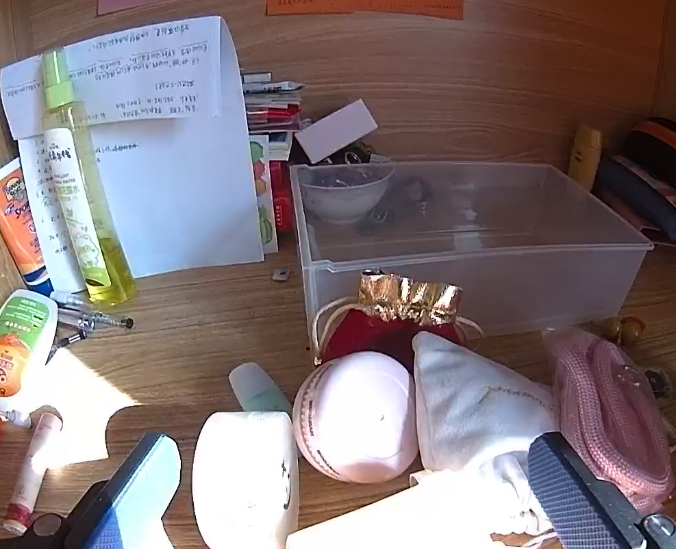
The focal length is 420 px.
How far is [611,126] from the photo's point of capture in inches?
18.60

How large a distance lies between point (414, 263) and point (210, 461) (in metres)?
0.14

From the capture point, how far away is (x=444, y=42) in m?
0.40

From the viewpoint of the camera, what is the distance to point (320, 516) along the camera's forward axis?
178 millimetres

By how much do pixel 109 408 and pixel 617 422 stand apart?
0.30 m

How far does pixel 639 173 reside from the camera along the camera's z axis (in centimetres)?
40.3

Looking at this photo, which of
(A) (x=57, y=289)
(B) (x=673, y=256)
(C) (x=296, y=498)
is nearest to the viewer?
(C) (x=296, y=498)

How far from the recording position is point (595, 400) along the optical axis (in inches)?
6.98

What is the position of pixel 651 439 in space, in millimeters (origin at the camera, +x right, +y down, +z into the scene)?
(170, 84, 167)

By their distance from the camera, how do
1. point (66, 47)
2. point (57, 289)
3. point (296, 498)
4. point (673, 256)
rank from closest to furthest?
point (296, 498) → point (66, 47) → point (57, 289) → point (673, 256)

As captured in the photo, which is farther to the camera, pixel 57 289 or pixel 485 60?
pixel 485 60

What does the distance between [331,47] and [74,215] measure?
0.29 m

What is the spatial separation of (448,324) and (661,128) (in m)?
0.44

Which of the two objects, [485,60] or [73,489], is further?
[485,60]

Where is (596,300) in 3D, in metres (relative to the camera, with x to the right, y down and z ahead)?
(0.194, 0.015, 0.273)

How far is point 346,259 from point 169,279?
0.16m

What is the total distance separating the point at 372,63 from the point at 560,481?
43.0 cm

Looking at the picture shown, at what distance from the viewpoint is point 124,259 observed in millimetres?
324

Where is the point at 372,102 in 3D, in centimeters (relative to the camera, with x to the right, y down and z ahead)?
(3.6, -19.0, 43.4)

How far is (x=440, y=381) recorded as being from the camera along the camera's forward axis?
0.606ft

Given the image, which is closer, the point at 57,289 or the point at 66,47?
the point at 66,47

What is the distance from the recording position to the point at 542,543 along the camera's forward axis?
0.15 meters

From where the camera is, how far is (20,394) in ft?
0.72
